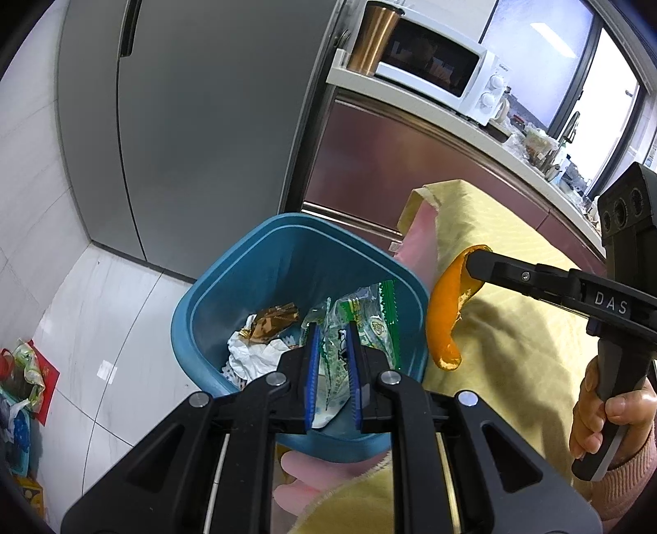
Determine whether the grey fridge at (197, 115) is positioned at a distance of less than 0.2 m from the camera. Answer yes or no. Answer: no
What is the depth separation between the brown wrapper at (272, 324) and the white microwave at (435, 74), the farther of the two (metres)? Answer: 0.240 m
What's the spatial distance between the yellow cloth at (513, 328) and the white microwave at (435, 74) (metres)? Answer: 0.730 m
